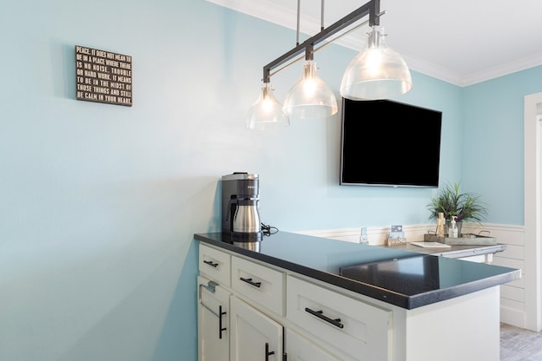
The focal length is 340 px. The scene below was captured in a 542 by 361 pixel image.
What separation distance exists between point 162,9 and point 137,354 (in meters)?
1.96

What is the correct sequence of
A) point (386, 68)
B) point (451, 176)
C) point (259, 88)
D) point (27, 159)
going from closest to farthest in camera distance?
1. point (386, 68)
2. point (27, 159)
3. point (259, 88)
4. point (451, 176)

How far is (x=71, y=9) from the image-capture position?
1.74 m

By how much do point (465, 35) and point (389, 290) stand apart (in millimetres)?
2662

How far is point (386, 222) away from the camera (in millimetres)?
2995

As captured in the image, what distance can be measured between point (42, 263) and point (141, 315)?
1.87 feet

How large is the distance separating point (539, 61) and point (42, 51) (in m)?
3.83

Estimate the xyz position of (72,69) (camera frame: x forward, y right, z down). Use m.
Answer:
(1.73, -1.00, -0.56)

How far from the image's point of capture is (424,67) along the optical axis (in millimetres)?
3271

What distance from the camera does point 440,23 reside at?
2537 millimetres

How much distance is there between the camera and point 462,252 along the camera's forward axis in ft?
8.62

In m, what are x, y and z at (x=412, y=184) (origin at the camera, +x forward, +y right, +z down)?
(3.08, 1.26, 0.03)

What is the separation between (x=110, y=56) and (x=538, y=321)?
395 cm

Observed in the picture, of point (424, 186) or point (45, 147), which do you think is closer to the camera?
point (45, 147)

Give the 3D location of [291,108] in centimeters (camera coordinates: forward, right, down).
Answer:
(160, 10, -33)

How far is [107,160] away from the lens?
1.81 meters

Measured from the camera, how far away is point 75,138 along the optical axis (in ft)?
5.68

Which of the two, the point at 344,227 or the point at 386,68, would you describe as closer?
the point at 386,68

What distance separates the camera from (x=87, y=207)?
175 cm

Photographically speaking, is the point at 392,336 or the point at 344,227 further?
the point at 344,227

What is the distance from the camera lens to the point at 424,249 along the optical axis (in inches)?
105

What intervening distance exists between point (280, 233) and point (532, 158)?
2562 millimetres

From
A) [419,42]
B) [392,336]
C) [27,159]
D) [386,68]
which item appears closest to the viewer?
[392,336]
